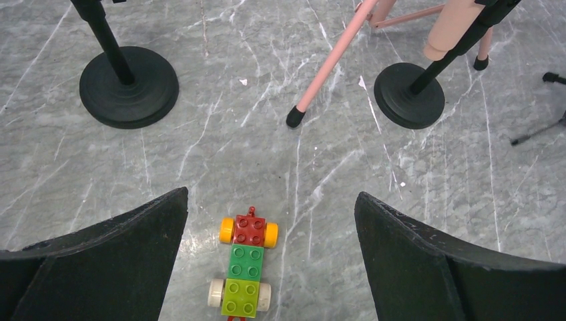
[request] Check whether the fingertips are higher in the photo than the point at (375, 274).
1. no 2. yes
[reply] 2
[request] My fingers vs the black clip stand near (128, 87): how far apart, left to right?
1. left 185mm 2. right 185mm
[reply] 1
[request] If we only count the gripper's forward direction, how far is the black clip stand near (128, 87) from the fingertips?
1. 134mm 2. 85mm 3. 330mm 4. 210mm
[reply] 4
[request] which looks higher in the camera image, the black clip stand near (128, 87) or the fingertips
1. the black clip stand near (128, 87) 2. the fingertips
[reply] 1
